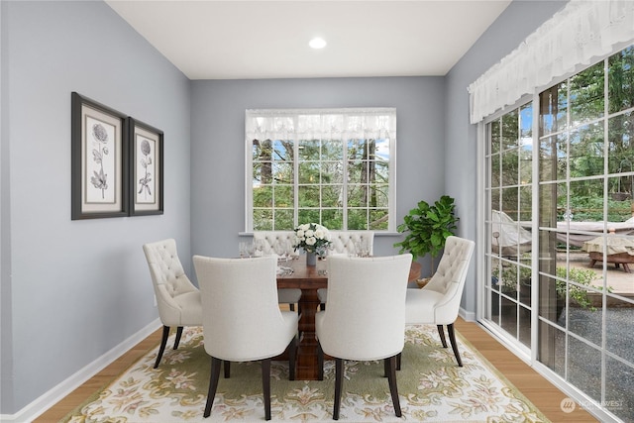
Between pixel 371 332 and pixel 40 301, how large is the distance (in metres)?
1.97

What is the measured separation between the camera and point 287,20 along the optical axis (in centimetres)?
320

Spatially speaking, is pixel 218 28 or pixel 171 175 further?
pixel 171 175

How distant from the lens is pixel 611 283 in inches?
80.3

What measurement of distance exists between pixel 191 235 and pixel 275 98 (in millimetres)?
2059

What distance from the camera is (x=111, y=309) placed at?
2959mm

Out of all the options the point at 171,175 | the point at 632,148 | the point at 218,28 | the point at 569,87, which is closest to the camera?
the point at 632,148

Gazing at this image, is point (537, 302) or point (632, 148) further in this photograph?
point (537, 302)

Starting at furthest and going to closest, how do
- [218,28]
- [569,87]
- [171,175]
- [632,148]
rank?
[171,175] → [218,28] → [569,87] → [632,148]

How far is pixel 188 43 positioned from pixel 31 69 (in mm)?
1755

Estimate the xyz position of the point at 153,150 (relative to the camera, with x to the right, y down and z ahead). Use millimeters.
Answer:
(-1627, -609, 3676)

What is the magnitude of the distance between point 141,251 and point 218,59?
2.20m

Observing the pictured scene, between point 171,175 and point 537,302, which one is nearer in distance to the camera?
point 537,302

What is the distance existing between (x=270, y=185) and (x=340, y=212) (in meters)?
0.96

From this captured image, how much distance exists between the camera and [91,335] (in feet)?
8.87

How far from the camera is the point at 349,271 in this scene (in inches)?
78.7

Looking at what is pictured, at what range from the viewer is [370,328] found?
2068mm

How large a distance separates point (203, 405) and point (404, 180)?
3405mm

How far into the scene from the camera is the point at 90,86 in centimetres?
270

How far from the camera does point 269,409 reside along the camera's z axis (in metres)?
2.08

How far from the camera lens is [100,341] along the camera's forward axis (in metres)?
2.81

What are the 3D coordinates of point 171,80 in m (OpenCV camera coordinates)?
(-1.63, -1.47, 4.16)

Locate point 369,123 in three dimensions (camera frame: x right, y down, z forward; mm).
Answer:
(662, -1101, 4625)
